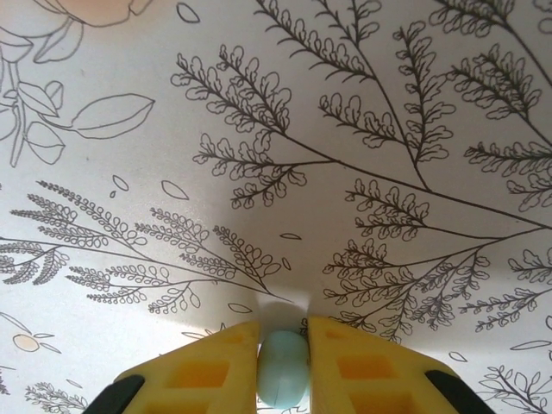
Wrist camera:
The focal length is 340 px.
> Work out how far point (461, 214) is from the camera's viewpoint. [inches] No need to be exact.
roughly 3 inches
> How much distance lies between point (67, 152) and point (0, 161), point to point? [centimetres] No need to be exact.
roughly 2 centimetres
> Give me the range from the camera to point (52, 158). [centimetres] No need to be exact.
roughly 8 centimetres
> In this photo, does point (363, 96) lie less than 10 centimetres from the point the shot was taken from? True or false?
true
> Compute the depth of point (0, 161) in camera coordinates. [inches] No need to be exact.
roughly 3 inches
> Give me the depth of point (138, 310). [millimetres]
roughly 97 millimetres
